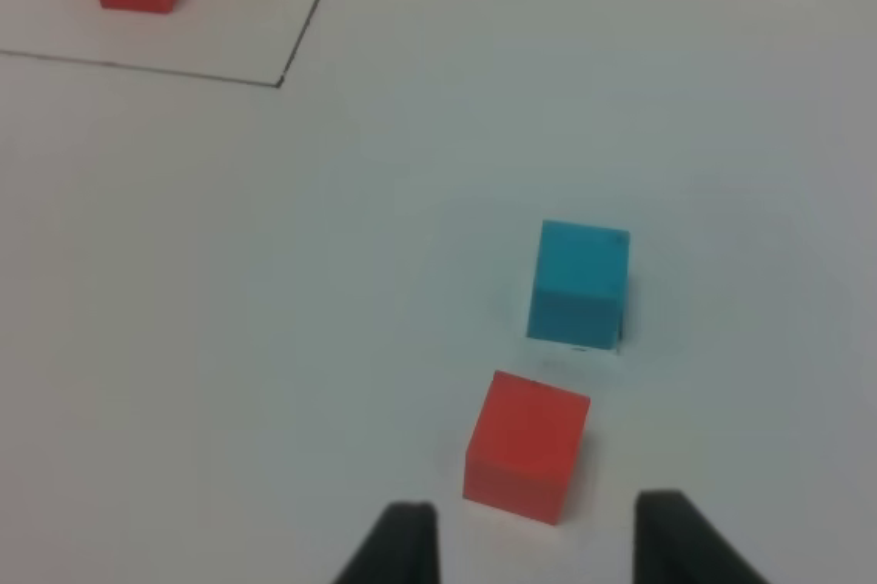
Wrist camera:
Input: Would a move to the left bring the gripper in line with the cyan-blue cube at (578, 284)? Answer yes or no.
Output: No.
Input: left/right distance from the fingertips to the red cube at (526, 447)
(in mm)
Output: 16 millimetres right, approximately.
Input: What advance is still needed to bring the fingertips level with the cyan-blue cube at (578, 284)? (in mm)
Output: Close to 281 millimetres.
